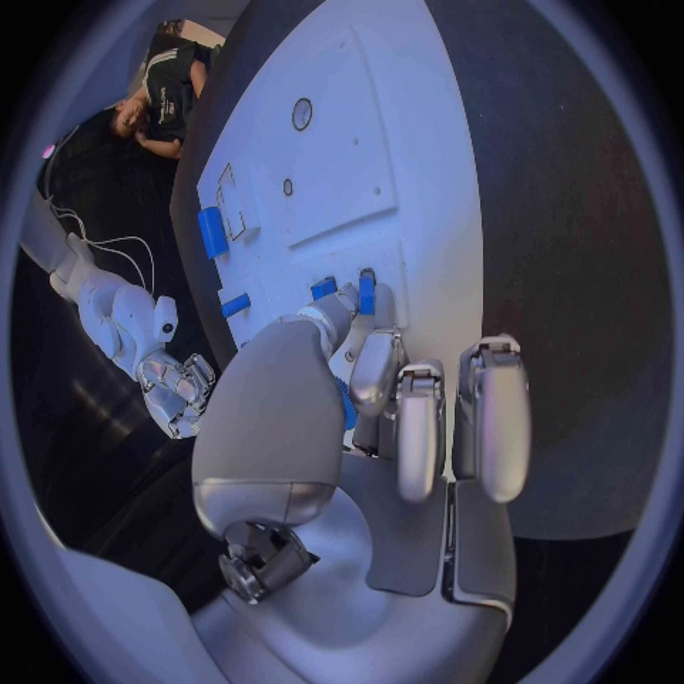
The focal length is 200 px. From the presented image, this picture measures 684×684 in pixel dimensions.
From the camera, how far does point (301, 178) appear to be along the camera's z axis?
0.138 meters

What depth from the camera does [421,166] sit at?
0.096m

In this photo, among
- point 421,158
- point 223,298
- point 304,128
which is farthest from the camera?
point 223,298

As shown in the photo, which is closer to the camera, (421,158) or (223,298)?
(421,158)

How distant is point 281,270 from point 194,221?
1.089 ft

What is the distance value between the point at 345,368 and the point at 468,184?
0.553 feet

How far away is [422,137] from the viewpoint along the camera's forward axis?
87 mm

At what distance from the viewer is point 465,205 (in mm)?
92

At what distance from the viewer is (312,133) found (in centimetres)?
11.6

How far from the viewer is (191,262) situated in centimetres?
41.9

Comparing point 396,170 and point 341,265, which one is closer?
point 396,170

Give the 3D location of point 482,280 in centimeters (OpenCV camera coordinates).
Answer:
(8.8, -3.2, 10.3)

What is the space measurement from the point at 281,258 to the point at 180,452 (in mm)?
1073

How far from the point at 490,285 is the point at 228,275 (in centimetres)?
34.9

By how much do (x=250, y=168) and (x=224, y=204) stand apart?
61 millimetres

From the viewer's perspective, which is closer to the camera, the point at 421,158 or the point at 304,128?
the point at 421,158

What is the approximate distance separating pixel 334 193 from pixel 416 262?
73mm

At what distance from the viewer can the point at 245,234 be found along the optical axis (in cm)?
19.7

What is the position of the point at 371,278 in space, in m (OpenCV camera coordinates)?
(0.019, -0.037, 0.136)

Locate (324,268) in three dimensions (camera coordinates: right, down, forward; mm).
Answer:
(-18, -52, 164)

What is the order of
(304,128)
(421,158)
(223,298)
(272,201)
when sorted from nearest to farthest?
(421,158), (304,128), (272,201), (223,298)

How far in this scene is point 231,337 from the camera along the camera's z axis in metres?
0.398

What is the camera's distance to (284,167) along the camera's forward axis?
143 millimetres
